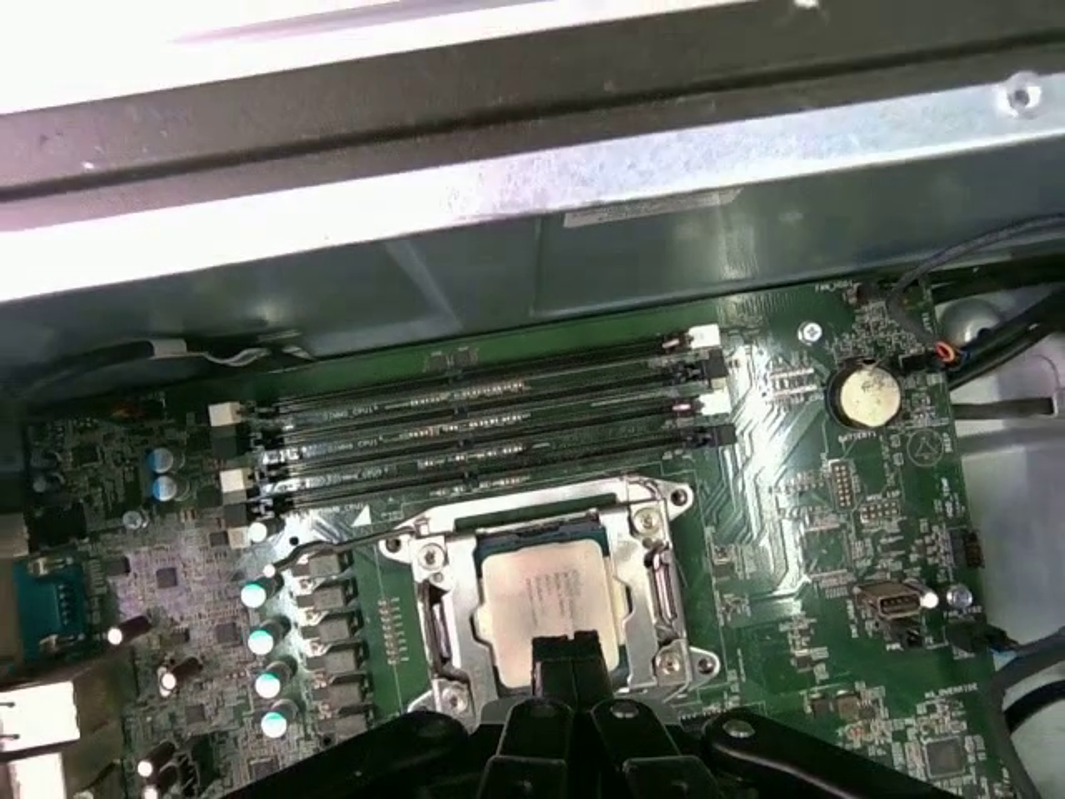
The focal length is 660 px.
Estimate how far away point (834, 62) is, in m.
0.07
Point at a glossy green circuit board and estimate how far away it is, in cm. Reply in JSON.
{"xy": [816, 508], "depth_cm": 21.8}
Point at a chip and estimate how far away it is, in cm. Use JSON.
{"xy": [553, 590], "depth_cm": 20.7}
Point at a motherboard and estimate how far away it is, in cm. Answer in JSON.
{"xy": [326, 548], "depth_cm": 21.3}
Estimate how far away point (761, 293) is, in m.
0.22
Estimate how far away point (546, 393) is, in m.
0.21
